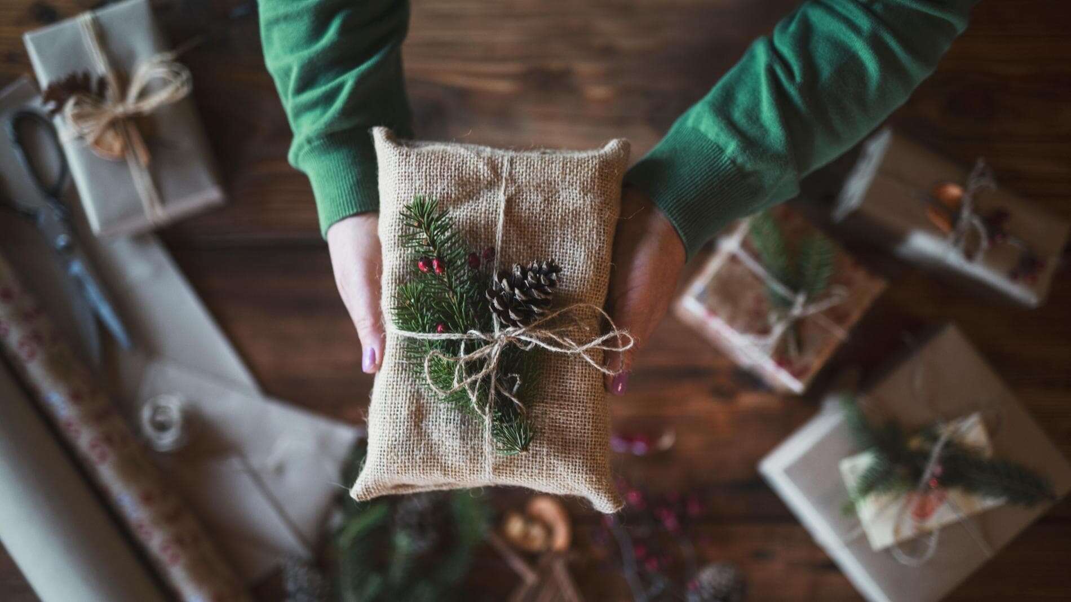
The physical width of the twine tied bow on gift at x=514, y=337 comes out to 11.3 centimeters.
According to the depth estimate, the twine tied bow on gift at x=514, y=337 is 56.4 centimeters from the camera.
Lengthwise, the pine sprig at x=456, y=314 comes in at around 17.4 centimeters.
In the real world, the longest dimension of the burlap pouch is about 22.1 centimeters.
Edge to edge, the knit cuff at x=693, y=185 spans 7.6 centimeters.
